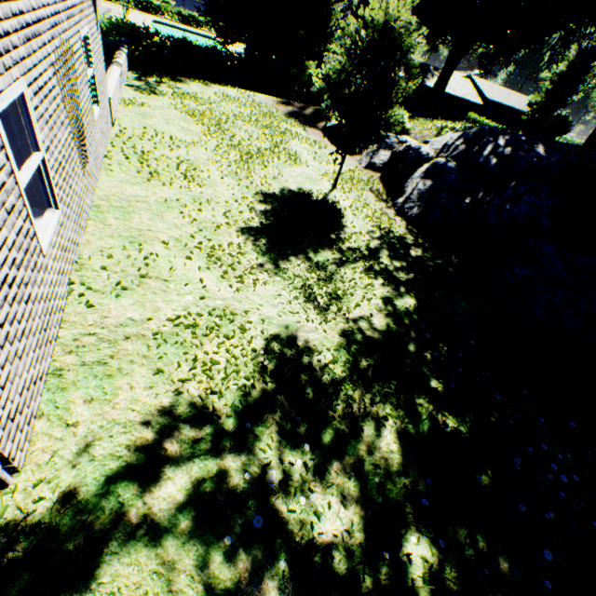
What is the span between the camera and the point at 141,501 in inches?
106

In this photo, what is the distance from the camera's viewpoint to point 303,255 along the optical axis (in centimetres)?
703

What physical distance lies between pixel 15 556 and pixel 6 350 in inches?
63.7

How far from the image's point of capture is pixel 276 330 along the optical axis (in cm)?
508

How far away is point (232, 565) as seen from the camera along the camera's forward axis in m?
2.60

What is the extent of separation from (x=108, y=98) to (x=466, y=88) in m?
57.3

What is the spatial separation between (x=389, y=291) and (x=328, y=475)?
14.4ft

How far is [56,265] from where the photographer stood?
3943mm

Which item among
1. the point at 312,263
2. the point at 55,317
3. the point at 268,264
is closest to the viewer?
the point at 55,317

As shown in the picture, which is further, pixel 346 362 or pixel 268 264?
pixel 268 264

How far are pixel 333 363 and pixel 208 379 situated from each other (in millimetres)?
2050

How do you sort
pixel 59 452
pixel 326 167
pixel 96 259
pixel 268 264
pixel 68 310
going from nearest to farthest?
1. pixel 59 452
2. pixel 68 310
3. pixel 96 259
4. pixel 268 264
5. pixel 326 167

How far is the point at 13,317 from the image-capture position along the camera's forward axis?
9.12 feet

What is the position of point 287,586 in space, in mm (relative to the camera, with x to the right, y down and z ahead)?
(-96, 2579, 2666)

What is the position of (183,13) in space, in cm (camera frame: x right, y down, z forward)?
(-1926, -4803, 5031)

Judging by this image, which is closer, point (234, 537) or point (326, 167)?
point (234, 537)

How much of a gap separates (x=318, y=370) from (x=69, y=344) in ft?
11.3

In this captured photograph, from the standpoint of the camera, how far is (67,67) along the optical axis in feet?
15.4

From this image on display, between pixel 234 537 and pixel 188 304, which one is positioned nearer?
pixel 234 537

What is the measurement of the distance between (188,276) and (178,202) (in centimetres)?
278

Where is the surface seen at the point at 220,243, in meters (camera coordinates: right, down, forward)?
(-1.63, -1.14, 6.26)

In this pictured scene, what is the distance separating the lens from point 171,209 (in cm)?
667

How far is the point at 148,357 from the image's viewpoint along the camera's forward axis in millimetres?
3762
